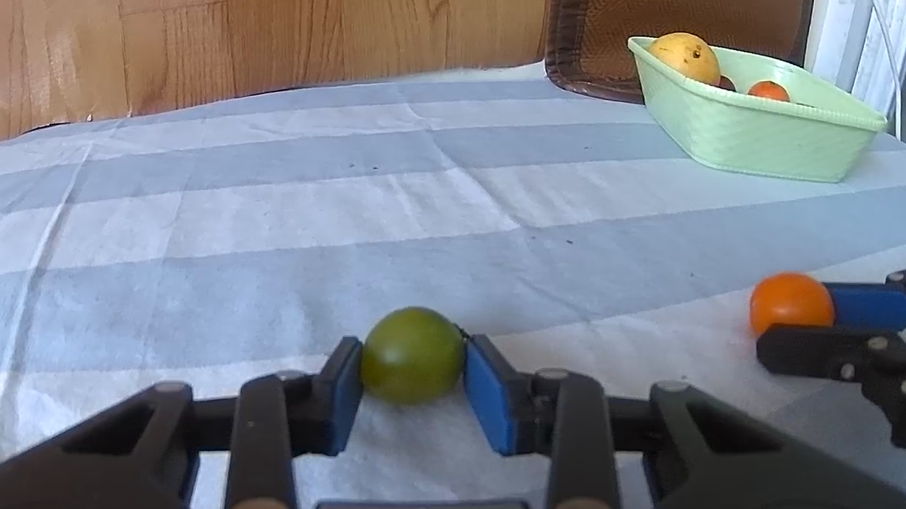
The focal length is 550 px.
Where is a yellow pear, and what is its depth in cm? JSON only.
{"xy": [679, 50], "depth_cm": 36.8}
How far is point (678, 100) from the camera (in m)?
0.32
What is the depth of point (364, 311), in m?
0.20
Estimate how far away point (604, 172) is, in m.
0.30
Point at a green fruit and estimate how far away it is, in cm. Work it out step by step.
Location: (414, 355)
Edge pixels: (412, 307), (412, 404)
Size in the image = 404 - 307 = 97 px
True size ≈ 2.7 cm
Distance from the camera = focal length * true size / size in the image = 550 * 2.7 / 97 = 15.3 cm
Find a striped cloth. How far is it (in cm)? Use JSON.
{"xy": [9, 289], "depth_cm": 19.1}
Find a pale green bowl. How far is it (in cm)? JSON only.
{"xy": [724, 129], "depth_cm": 29.1}
